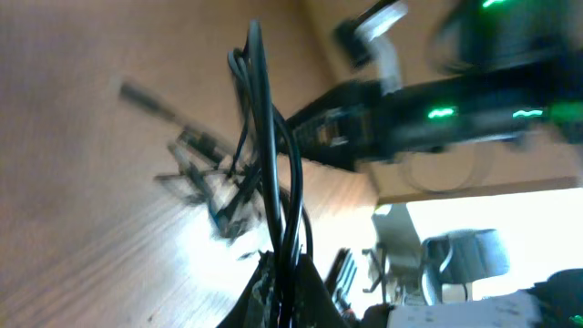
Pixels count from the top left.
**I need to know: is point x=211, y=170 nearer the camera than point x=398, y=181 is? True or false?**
True.

